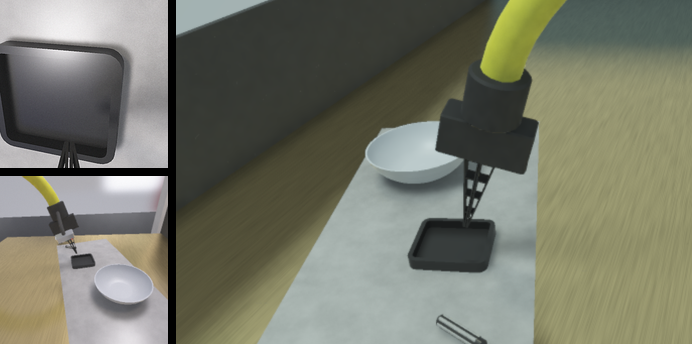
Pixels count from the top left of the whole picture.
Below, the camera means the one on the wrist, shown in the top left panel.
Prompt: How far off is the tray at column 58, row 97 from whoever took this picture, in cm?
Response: 20.0 centimetres

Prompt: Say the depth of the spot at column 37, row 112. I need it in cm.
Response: 21.3 centimetres

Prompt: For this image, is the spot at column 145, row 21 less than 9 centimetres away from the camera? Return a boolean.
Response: False

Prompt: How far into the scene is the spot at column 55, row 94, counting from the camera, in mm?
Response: 200 millimetres

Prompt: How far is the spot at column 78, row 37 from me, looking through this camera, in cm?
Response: 17.7 centimetres

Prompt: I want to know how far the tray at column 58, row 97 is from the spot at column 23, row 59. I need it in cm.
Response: 4.4 centimetres

